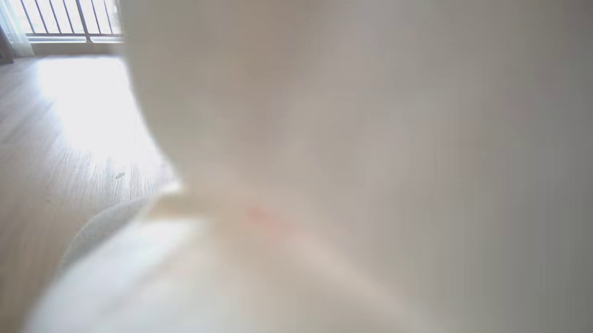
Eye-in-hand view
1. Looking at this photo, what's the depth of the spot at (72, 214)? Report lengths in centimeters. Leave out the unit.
63.3
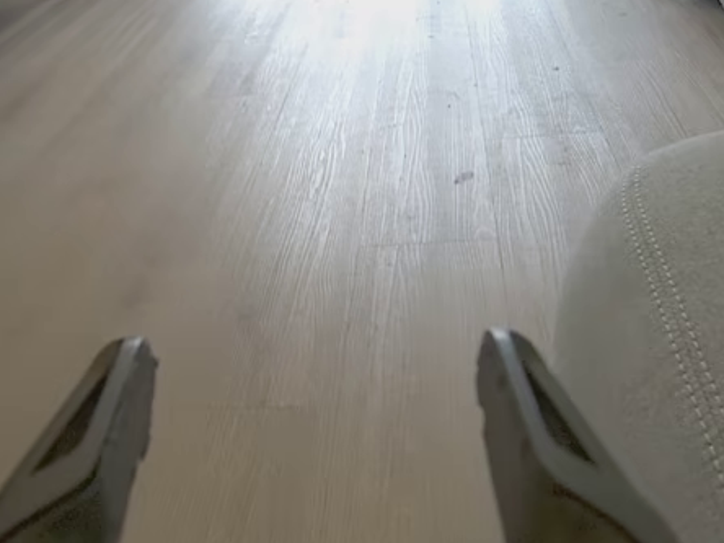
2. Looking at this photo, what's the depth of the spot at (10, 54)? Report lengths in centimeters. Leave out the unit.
188.4
